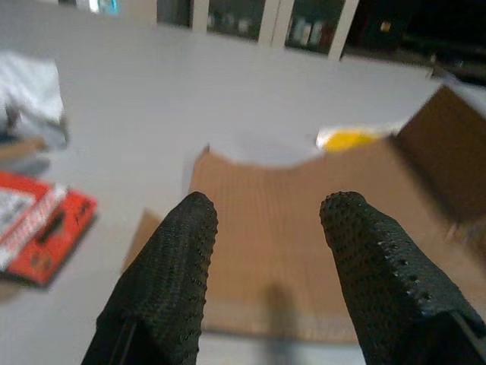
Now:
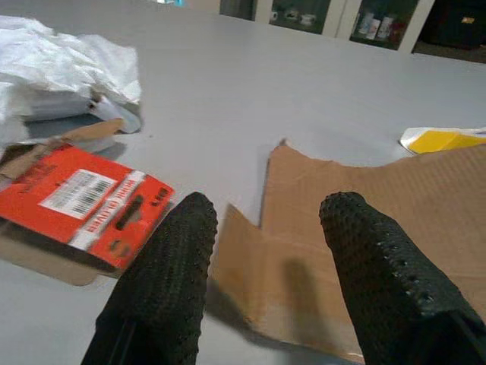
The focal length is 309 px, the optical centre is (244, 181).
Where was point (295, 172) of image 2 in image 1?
[218, 177]
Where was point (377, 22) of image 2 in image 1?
[309, 28]
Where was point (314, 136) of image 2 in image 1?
[238, 141]
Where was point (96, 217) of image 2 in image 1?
[14, 235]
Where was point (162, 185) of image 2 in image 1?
[84, 199]
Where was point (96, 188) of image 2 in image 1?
[14, 208]
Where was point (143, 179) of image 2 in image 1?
[64, 195]
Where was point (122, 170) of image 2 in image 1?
[43, 187]
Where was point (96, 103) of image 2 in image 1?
[14, 122]
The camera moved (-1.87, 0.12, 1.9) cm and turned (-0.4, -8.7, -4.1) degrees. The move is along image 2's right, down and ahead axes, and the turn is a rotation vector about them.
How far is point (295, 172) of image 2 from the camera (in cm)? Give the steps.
Same point in image 1: (218, 177)
Lens distortion: small
Corrected for the turn = (218, 177) rotated by (0.4, 8.7, 4.1) degrees = (265, 175)
Shift in x = 265 - 295 = -30 px
Pixels from centre = 265 - 244 = 21 px
Depth = (focal length * move right - pixels from centre * move ahead) / shift = (309 * (-1.87) - 21 * 1.9) / (-30) = (-577.83 - 39.9) / (-30) = -617.73 / (-30) = 20.6 cm
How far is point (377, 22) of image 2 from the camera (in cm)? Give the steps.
Same point in image 1: (309, 28)
Lens distortion: small
Corrected for the turn = (309, 28) rotated by (0.4, 8.7, 4.1) degrees = (372, 25)
Shift in x = 372 - 377 = -5 px, too small to triangulate
Depth: about 123.6 cm
